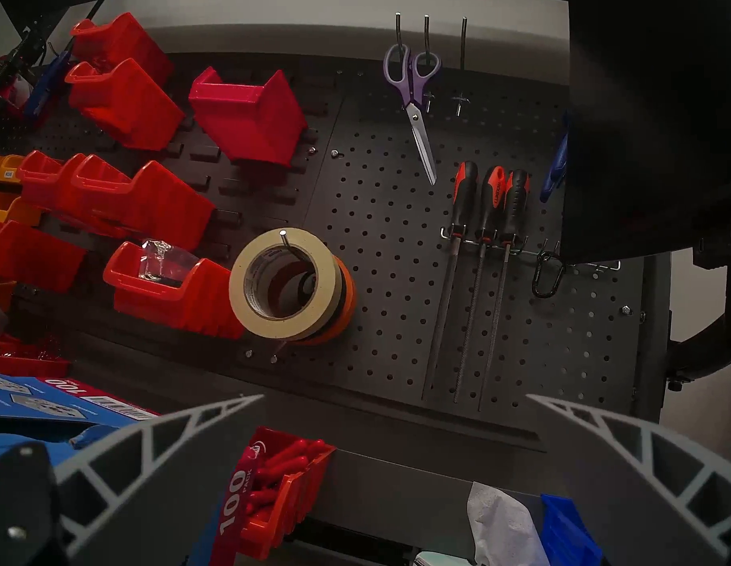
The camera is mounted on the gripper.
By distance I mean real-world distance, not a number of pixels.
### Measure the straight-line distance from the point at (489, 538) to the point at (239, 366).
Approximately 360 mm

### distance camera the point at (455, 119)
Approximately 554 mm

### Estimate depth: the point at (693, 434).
Approximately 481 mm

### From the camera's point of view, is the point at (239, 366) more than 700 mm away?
No

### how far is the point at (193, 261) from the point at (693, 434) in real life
Approximately 736 mm

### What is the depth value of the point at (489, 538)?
Approximately 362 mm

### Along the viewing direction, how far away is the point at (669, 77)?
Approximately 243 mm

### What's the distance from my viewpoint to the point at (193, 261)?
Approximately 460 mm

